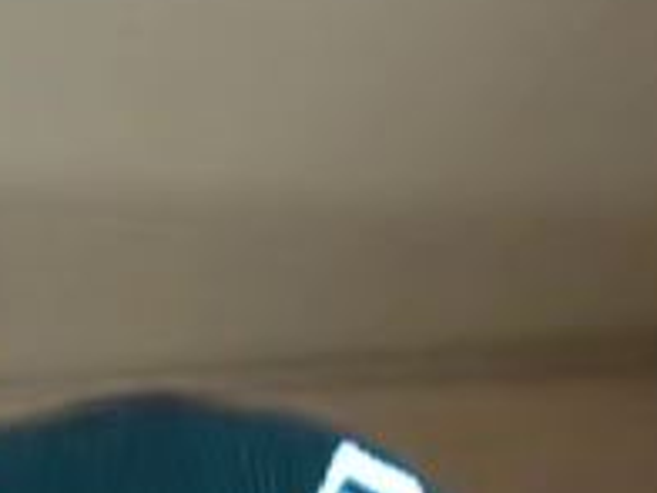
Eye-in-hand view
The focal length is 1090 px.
[INFO] closest between pixel <531, 135> and pixel <450, 326>: pixel <531, 135>
[INFO] pixel <377, 125> distance from viewpoint (m): 0.503
[INFO] camera-to-pixel <112, 229> distance (m): 0.536
[INFO] depth reading for pixel <62, 38> (m): 0.438
[INFO] distance from camera to pixel <417, 394> (m): 0.652
[INFO] sensor-to-pixel <383, 400> distance (m): 0.648
[INFO] d(pixel <62, 38>, pixel <377, 125>) (m): 0.149
[INFO] spatial distance pixel <383, 400> to pixel <417, 394> (m): 0.020
